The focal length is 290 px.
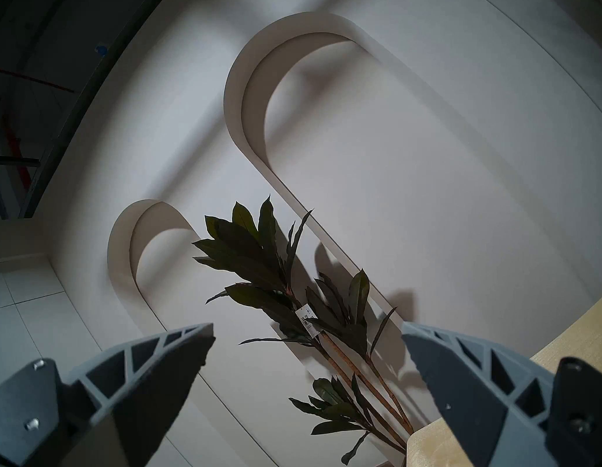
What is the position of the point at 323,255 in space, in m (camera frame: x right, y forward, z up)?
(0.102, 1.299, -0.100)

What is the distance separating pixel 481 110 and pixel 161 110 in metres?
1.626

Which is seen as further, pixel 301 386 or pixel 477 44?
pixel 301 386

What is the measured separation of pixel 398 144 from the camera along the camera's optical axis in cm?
135.0

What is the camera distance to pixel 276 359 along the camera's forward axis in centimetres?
161.3

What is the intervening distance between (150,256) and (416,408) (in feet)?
5.993

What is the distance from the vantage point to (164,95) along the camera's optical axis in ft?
5.103

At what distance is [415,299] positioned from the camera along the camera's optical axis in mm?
1362

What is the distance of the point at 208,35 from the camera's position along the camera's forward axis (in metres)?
1.449

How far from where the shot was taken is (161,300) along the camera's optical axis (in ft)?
6.172

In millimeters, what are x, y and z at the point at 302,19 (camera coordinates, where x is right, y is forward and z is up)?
(1, 1338, 1072)

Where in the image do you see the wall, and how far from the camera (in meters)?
(271,365), 1.630 meters

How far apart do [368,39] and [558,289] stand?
1.470m

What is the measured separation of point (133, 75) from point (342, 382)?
2119 millimetres

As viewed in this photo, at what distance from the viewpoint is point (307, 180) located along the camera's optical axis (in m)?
1.512

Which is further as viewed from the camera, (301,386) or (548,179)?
(301,386)

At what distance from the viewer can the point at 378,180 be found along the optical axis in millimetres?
1392

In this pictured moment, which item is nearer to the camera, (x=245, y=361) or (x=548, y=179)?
(x=548, y=179)
